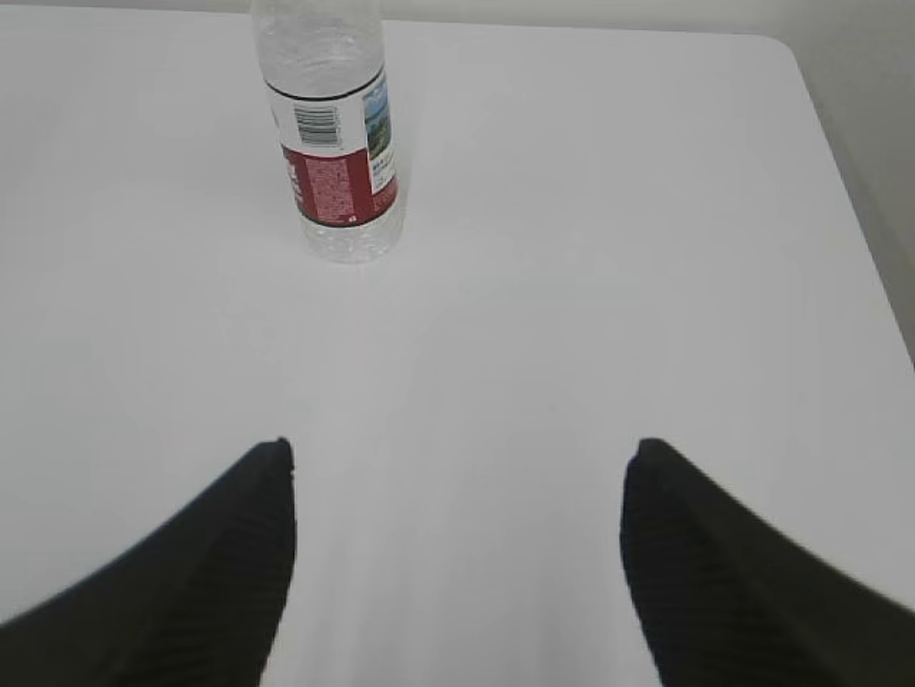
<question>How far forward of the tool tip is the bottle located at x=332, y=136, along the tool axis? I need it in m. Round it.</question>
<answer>0.27 metres</answer>
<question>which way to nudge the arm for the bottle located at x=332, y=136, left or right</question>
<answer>Left</answer>
